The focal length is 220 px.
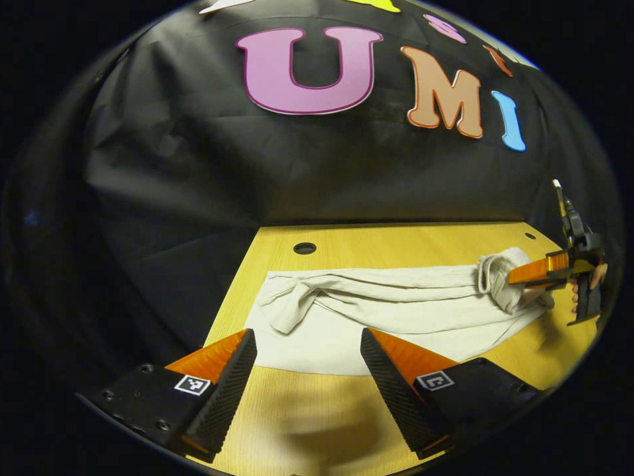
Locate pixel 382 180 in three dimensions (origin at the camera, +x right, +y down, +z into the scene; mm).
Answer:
(172, -169, 515)

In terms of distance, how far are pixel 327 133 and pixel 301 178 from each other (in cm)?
14.0

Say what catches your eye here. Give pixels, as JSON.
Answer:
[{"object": "wooden table", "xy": [309, 410]}]

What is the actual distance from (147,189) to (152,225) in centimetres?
10.8

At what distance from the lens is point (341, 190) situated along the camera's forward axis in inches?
20.69

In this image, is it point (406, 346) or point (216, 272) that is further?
point (216, 272)

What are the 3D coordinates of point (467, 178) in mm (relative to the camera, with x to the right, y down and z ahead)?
(480, -217, 520)

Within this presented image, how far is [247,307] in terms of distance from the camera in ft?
1.087

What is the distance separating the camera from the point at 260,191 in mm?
505

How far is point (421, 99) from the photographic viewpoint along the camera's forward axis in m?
0.368

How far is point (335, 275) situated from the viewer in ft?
1.221

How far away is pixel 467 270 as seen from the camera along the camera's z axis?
0.374 meters

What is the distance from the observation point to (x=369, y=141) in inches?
17.42

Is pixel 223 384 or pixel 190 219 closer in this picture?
pixel 223 384

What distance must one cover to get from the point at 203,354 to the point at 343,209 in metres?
0.519

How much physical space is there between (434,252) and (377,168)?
10.93 inches

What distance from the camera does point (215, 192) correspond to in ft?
1.522

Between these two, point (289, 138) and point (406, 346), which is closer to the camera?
point (406, 346)
